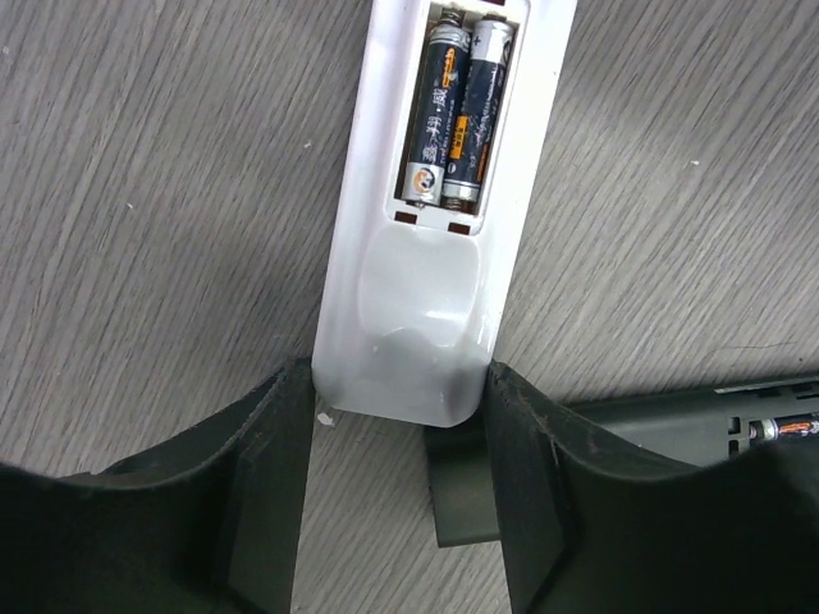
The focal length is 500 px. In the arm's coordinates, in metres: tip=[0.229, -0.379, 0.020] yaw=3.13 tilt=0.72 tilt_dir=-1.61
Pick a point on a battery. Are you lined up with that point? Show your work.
Battery: pixel (783, 429)
Where the gripper would land, going straight down: (399, 371)
Gap right in the picture ≈ 0.115 m
Gap up in the picture ≈ -0.017 m
Picture right, in the arm's axes = (cos(yaw), sin(yaw)) = (cos(3.13), sin(3.13)) = (-1.000, 0.012)
Picture up, in the arm's axes = (-sin(yaw), cos(yaw)) = (-0.012, -1.000)
Move = gap right × picture right + gap up × picture up = 0.115 × (-1.000, 0.012) + (-0.017) × (-0.012, -1.000) = (-0.115, 0.018) m
Target = tip + move = (0.229, -0.379) + (-0.115, 0.018) = (0.114, -0.361) m
Length of the move = √((-0.115)² + 0.018²) = 0.116 m
Lined up (within 0.02 m)? 0.116 ≥ 0.02, so no
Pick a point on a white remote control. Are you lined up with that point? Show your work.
White remote control: pixel (422, 308)
Where the gripper would land, going straight down: (399, 371)
Gap right in the picture ≈ 0.006 m
Gap up in the picture ≈ 0.022 m
Picture right, in the arm's axes = (cos(yaw), sin(yaw)) = (cos(3.13), sin(3.13)) = (-1.000, 0.012)
Picture up, in the arm's axes = (-sin(yaw), cos(yaw)) = (-0.012, -1.000)
Move = gap right × picture right + gap up × picture up = 0.006 × (-1.000, 0.012) + 0.022 × (-0.012, -1.000) = (-0.006, -0.022) m
Target = tip + move = (0.229, -0.379) + (-0.006, -0.022) = (0.223, -0.401) m
Length of the move = √((-0.006)² + (-0.022)²) = 0.023 m
Lined up (within 0.02 m)? 0.023 ≥ 0.02, so no
